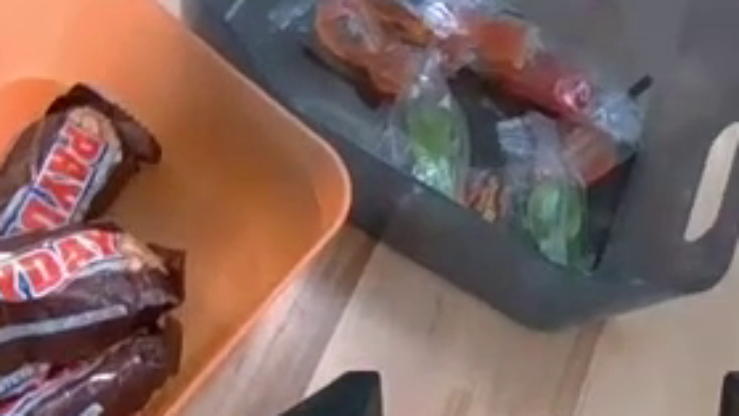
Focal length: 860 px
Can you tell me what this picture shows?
An orange container of brown-wrapped candy bars sits beside a dark grey bin holding clear-wrapped red, orange and green items on a wooden surface.
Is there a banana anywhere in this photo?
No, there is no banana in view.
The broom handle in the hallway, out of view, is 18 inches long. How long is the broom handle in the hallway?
18 inches
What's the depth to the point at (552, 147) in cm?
34.5 centimetres
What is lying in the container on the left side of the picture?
They are candy bars in dark brown wrappers.
